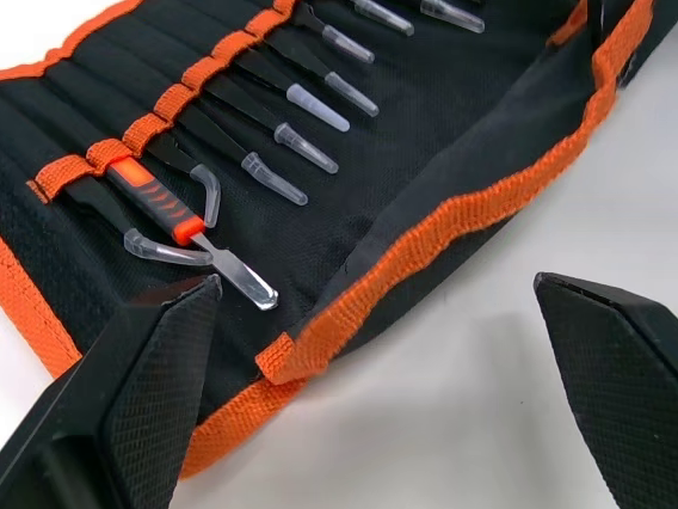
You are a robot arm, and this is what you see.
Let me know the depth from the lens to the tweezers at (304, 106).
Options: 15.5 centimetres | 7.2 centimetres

15.5 centimetres

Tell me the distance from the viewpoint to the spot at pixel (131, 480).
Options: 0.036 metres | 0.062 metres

0.062 metres

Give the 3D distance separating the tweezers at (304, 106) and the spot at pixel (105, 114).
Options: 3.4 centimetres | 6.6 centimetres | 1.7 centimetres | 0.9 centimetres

6.6 centimetres

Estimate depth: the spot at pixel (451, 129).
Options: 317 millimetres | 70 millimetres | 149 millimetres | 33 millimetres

149 millimetres

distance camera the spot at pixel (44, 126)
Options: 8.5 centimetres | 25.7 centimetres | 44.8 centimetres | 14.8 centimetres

14.8 centimetres

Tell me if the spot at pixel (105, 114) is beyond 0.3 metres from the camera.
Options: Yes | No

No

